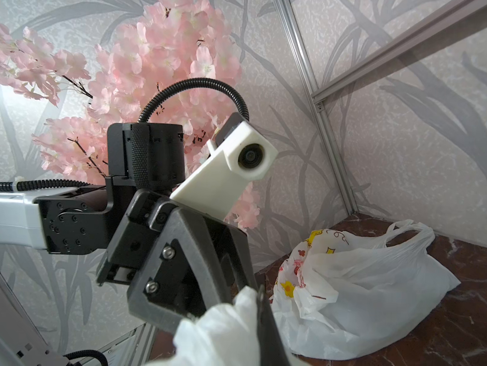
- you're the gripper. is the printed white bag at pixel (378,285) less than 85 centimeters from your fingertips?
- yes
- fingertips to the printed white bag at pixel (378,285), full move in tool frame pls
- 22.4 centimeters right, then 22.8 centimeters down, then 19.3 centimeters forward
